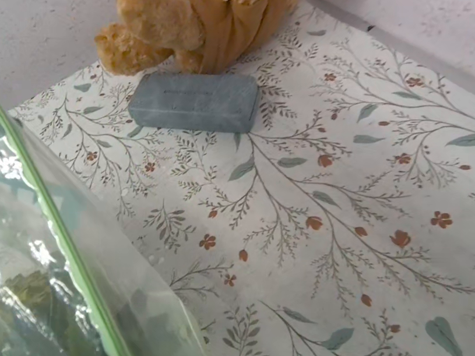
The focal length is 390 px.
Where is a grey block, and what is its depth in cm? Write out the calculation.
Position in the image: (179, 101)
Endpoints: (133, 97), (256, 105)
Apparent size = √((256 - 133)² + (105 - 97)²) = 123 px
Real size ≈ 16.2 cm
Distance from the camera = focal length · real size / apparent size = 390 · 16.2 / 123 = 51.4 cm
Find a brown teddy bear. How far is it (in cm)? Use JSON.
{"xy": [214, 23], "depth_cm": 47.8}
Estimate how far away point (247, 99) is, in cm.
46.3
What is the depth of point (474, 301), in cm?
31.1
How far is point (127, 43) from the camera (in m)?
0.511
